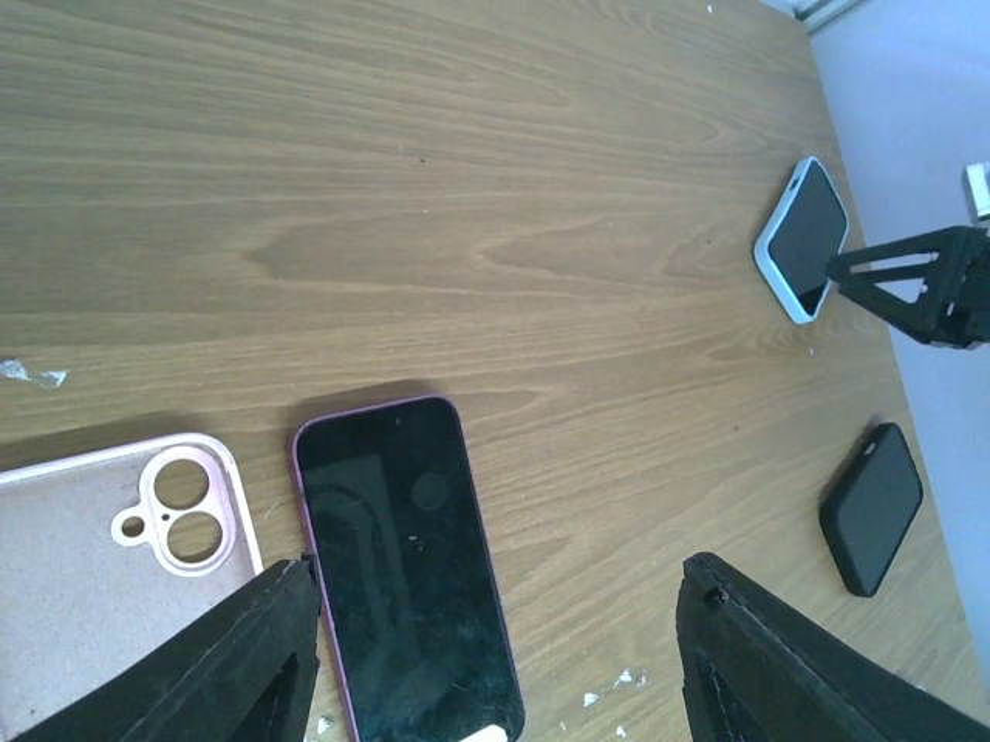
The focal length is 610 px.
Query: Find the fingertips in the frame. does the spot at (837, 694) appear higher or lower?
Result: Lower
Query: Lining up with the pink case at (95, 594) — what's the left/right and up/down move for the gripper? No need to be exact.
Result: 0.12 m to the left / 0.06 m down
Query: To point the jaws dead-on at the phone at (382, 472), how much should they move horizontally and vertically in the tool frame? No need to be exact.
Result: 0.04 m to the left / 0.06 m down
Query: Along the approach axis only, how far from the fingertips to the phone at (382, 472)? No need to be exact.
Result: Approx. 0.12 m
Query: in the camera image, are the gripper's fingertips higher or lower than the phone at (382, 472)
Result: Lower
